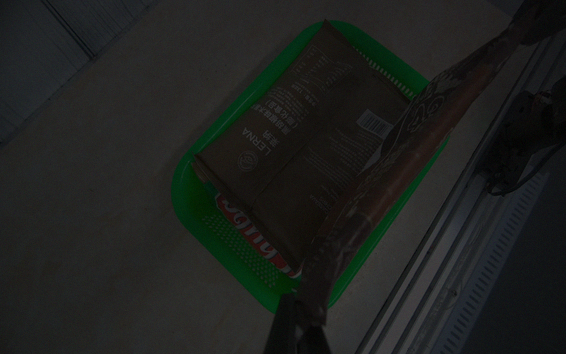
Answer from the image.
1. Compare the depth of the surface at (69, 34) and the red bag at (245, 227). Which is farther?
The surface at (69, 34).
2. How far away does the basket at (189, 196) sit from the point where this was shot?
Approximately 26.8 centimetres.
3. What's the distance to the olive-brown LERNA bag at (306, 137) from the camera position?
Approximately 25.7 centimetres.
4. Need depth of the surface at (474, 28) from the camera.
Approximately 42.7 centimetres.
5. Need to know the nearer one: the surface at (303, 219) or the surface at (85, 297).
The surface at (303, 219).
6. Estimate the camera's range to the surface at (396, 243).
Approximately 34.6 centimetres.
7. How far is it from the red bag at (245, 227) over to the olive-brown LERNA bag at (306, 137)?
Approximately 13.1 centimetres.
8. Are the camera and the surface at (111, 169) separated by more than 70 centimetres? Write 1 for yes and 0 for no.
0
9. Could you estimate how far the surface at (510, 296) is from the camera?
Approximately 33.3 centimetres.
